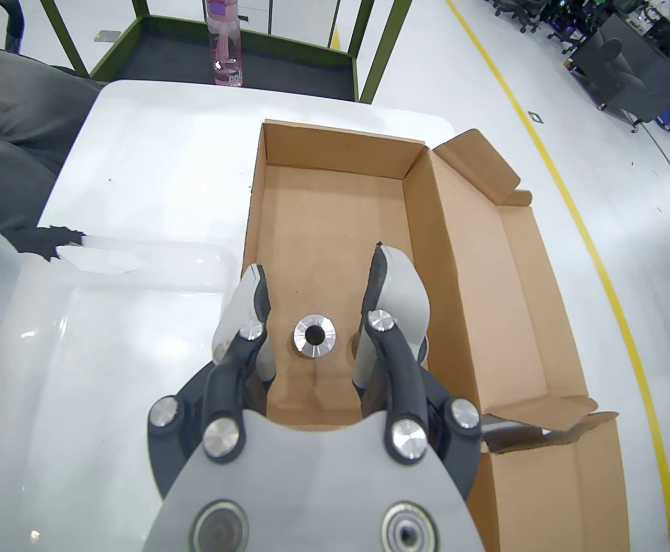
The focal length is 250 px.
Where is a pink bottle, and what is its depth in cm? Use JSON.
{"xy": [222, 12], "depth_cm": 50.5}
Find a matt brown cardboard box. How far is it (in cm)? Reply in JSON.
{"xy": [331, 192], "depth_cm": 35.2}
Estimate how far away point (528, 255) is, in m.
0.403
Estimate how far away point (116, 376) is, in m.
0.234
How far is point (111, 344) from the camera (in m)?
0.243
